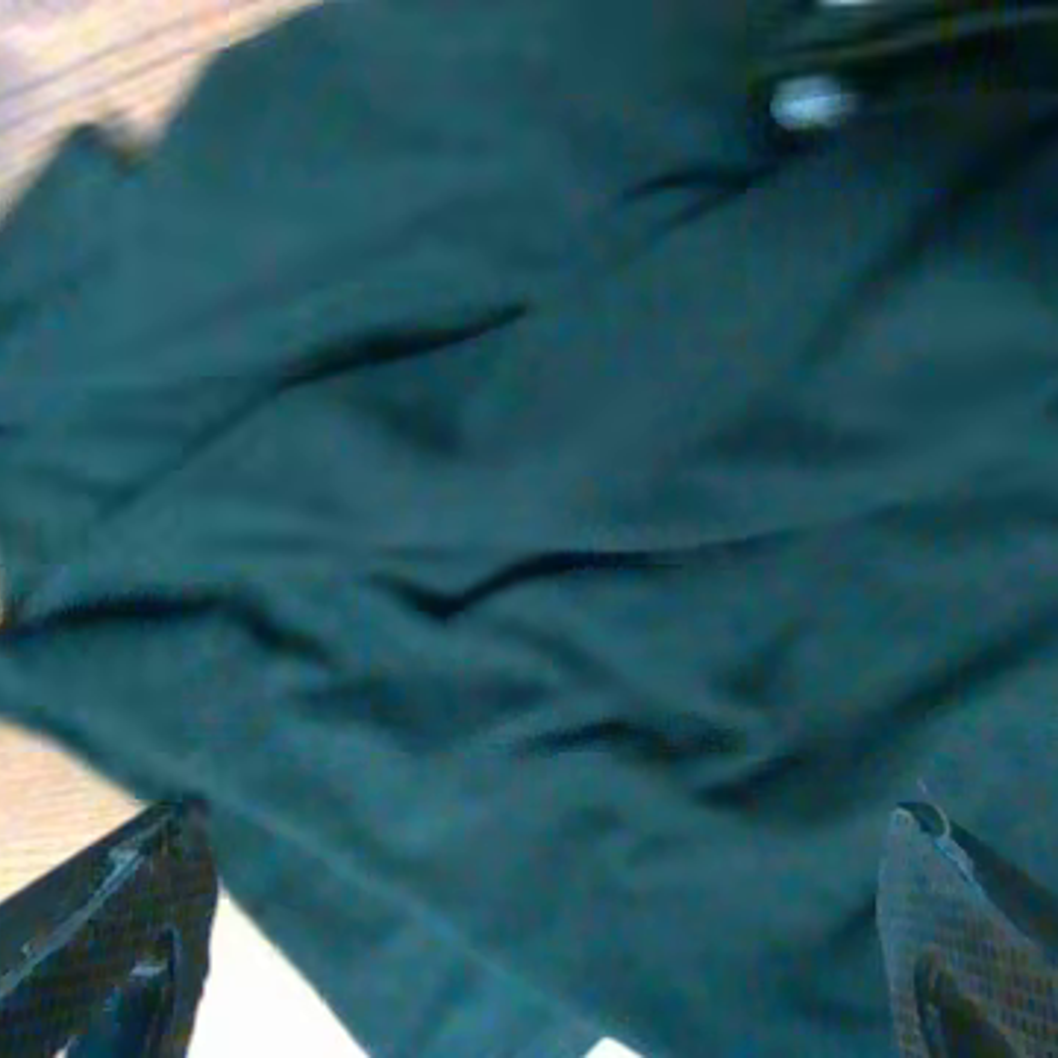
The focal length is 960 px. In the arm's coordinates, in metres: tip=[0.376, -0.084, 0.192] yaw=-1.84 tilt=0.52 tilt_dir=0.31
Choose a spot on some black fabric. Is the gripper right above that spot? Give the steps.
Black fabric: at (542, 436)
Spot straight below the gripper: (752, 643)
Offset right in the image ≈ -0.064 m
Offset up in the image ≈ 0.063 m
Image right, in the arm's axes = (cos(yaw), sin(yaw)) = (cos(-1.84), sin(-1.84)) = (-0.266, -0.964)
Image up, in the arm's axes = (-sin(yaw), cos(yaw)) = (0.964, -0.266)
Move = offset right · image right + offset up · image up = -0.064 · (-0.266, -0.964) + 0.063 · (0.964, -0.266) = (0.078, 0.045) m
Goal = tip + move = (0.376, -0.084) + (0.078, 0.045) = (0.454, -0.039) m
Length of the move = √(0.078² + 0.045²) = 0.090 m
Lined up (within 0.02 m)? 0.090 ≥ 0.02, so no
